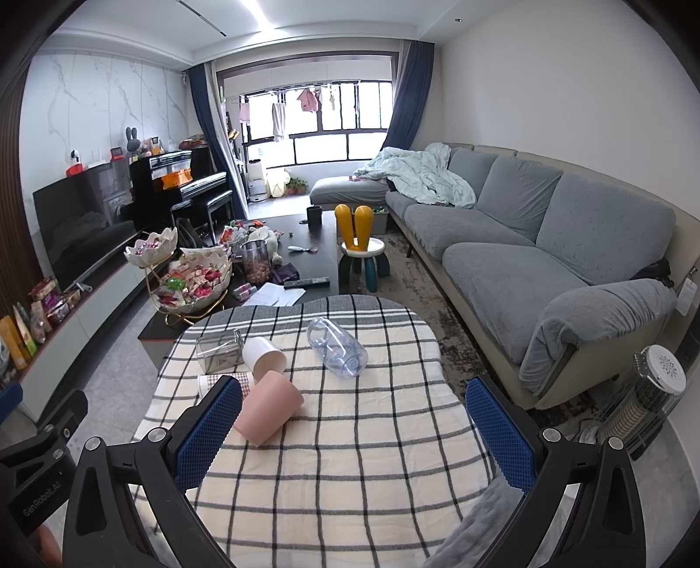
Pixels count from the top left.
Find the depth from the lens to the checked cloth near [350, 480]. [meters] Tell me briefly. The depth of the checked cloth near [350, 480] is 0.304m.
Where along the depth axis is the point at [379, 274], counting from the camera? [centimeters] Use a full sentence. In camera coordinates, the point at [379, 274] has a depth of 173.6cm.
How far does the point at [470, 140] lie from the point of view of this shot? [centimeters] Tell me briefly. The point at [470, 140] appears at a camera distance of 226.8cm.
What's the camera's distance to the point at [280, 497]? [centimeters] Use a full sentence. In this image, the depth of the point at [280, 497] is roughly 27.9cm.
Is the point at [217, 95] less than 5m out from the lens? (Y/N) Y
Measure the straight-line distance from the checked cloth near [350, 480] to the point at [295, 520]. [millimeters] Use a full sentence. The distance of the checked cloth near [350, 480] from the point at [295, 520] is about 94mm.
